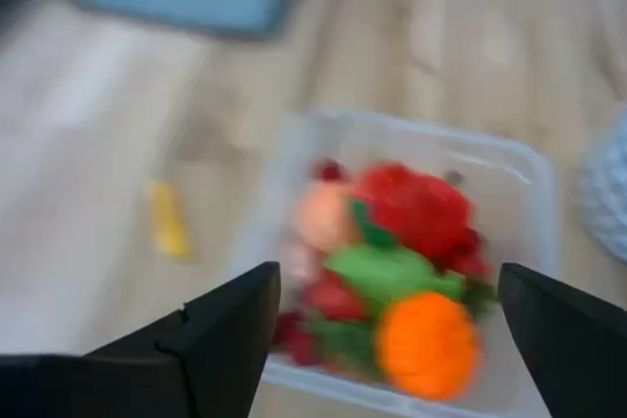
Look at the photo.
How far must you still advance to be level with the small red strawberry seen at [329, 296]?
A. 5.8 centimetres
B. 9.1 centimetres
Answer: B
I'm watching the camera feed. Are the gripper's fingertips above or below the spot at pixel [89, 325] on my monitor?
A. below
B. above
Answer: B
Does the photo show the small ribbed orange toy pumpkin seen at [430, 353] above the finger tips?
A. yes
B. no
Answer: B
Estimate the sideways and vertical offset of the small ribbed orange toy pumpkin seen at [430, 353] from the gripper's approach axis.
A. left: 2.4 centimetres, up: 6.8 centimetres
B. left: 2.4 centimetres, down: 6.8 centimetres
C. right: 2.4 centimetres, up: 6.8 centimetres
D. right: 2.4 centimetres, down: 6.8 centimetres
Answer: D
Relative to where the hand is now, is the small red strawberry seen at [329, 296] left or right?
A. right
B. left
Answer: B
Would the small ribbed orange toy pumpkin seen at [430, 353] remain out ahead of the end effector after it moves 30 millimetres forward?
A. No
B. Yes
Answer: B
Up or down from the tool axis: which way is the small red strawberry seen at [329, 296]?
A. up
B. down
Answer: B
